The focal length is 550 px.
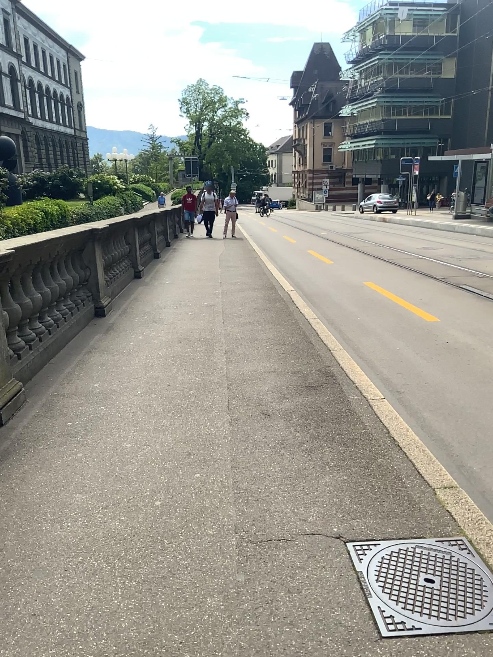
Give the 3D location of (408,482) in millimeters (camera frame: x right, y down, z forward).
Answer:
(839, 831, 2816)

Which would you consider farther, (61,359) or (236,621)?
(61,359)

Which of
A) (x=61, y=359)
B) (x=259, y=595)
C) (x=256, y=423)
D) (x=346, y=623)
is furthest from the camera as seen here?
(x=61, y=359)

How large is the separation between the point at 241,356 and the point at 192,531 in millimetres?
2517

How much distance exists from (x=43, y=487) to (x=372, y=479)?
1.66 meters

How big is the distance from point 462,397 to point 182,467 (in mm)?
2391

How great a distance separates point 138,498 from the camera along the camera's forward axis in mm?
2627

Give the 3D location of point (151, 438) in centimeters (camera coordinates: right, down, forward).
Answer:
(-56, 70, 326)

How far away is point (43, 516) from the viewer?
2.47 m

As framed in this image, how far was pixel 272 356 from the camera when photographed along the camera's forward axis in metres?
4.84

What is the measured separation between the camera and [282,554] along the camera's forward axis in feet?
7.31

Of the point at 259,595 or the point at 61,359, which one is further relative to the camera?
the point at 61,359

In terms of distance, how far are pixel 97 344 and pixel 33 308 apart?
0.73 m

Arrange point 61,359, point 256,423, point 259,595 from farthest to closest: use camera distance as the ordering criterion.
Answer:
point 61,359, point 256,423, point 259,595

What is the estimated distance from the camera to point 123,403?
12.4 ft

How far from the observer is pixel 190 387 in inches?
161

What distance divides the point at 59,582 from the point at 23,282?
9.07 ft

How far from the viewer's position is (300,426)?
11.4ft

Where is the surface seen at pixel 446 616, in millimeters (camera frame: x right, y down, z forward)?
(708, 1036, 1920)

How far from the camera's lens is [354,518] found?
97.6 inches

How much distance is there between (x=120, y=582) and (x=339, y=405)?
2131 mm

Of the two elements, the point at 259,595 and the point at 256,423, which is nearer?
the point at 259,595

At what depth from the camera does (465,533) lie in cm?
238
